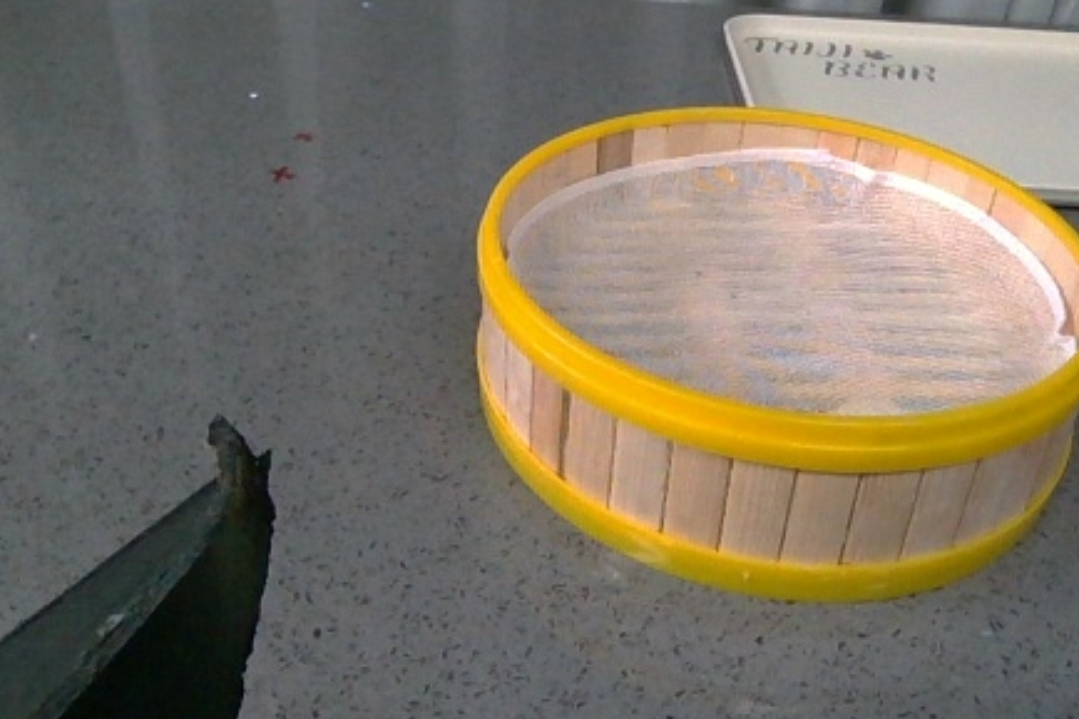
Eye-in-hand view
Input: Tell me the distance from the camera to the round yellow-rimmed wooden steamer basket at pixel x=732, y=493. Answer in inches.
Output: 11.0
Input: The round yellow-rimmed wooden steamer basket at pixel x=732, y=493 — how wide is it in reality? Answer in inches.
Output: 7.2
